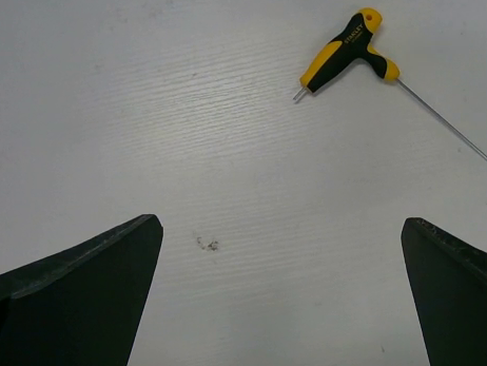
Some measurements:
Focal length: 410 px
In the gripper's forward direction, the gap from the tips to the yellow-black T-handle at 350,51 measures 0.180 m.
